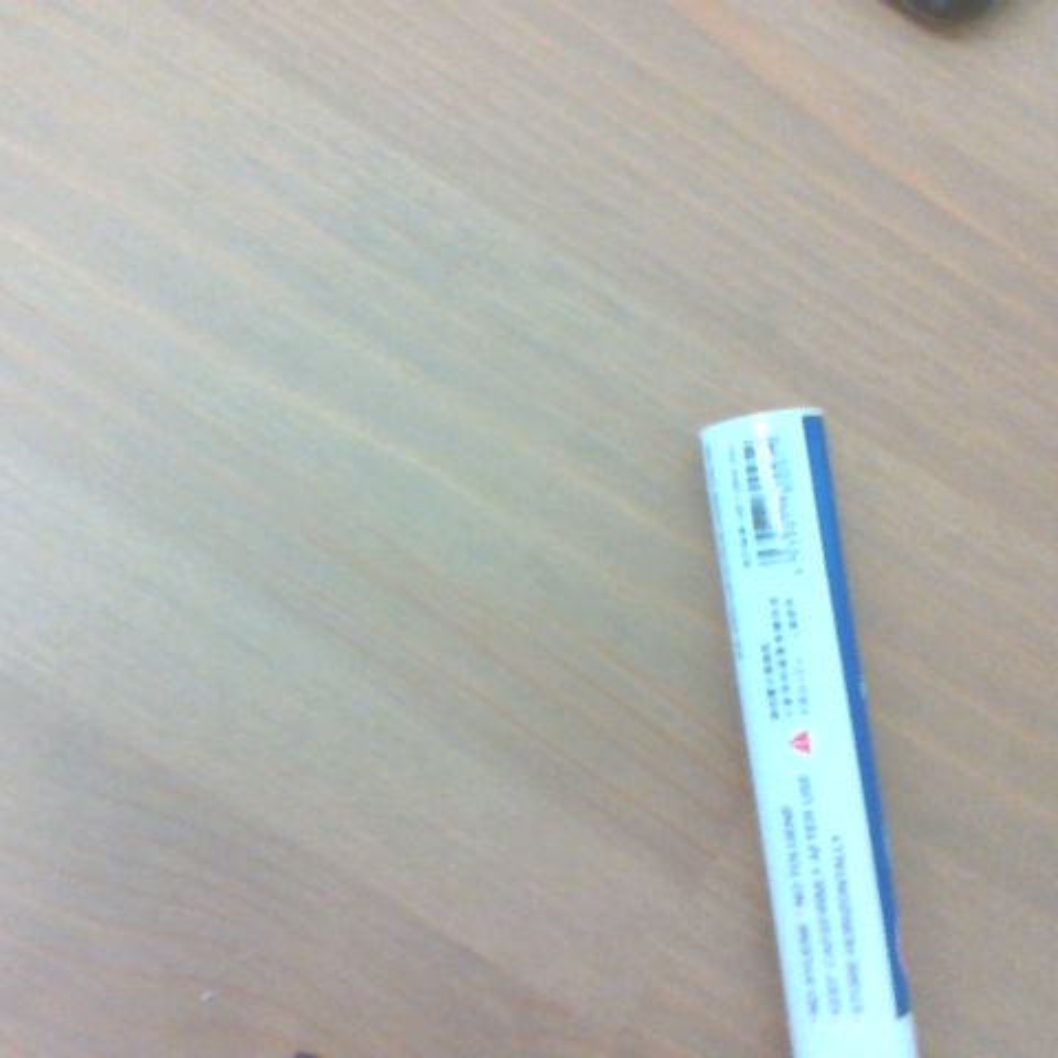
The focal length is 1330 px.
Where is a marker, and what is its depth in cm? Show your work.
Pixel: (768, 461)
Opposite edges: (747, 748), (869, 730)
Size in the image = sqrt((869 - 747)^2 + (748 - 730)^2) = 123 px
Physical size: about 1.6 cm
Depth = focal length * physical size / size in the image = 1330 * 1.6 / 123 = 17.3 cm
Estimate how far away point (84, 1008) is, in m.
0.187
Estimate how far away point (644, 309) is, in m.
0.200
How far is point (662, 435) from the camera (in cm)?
19.9
